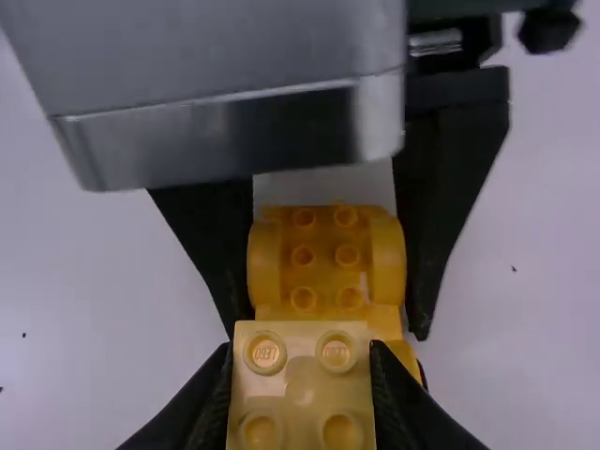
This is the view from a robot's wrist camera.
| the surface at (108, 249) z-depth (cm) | 17 |
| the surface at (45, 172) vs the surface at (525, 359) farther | surface at (45, 172) |
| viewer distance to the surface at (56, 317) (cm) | 15 |
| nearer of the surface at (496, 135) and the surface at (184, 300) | surface at (496, 135) |
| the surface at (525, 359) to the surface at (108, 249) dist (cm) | 18 |
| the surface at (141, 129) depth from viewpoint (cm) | 6 |
